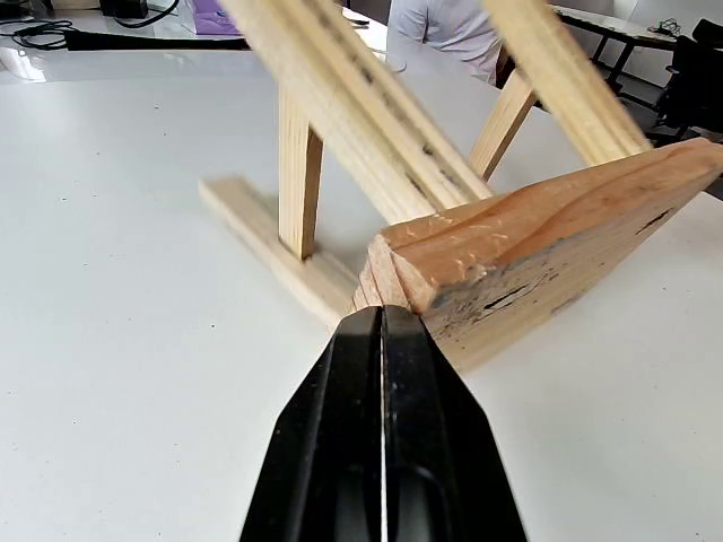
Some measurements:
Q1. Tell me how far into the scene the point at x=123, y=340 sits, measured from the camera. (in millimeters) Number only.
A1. 193

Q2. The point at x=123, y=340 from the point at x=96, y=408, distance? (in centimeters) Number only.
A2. 4.0

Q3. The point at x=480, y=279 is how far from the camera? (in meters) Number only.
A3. 0.099

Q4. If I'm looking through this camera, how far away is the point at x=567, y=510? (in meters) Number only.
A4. 0.171

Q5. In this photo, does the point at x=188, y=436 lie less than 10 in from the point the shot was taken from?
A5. Yes.

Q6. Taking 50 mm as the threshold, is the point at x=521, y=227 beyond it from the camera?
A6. Yes.

